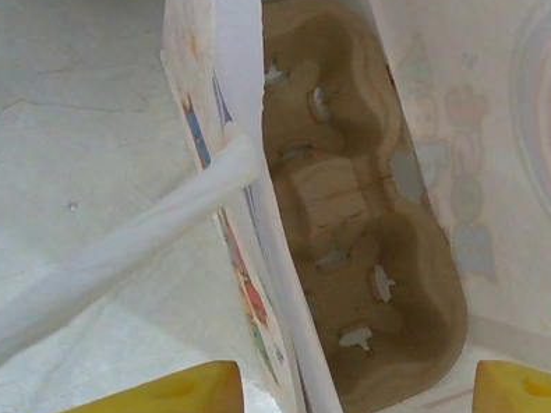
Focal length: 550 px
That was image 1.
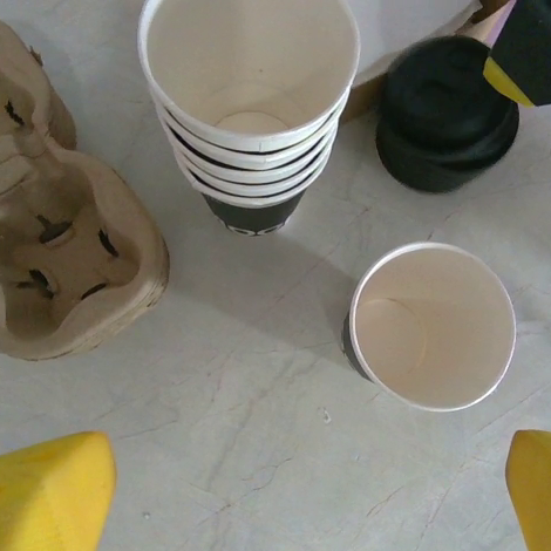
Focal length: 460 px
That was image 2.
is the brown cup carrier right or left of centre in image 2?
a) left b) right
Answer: a
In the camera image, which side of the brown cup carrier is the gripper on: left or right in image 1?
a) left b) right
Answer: a
